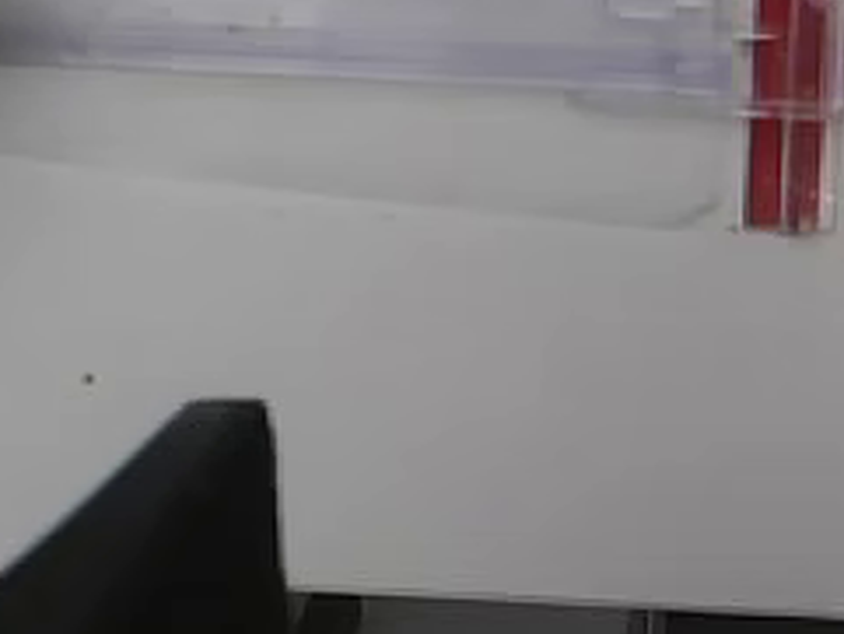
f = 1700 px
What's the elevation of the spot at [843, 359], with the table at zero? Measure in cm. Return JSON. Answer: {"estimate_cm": 0.0}
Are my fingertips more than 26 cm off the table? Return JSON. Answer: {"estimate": false}
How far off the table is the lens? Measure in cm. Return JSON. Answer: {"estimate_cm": 22.7}
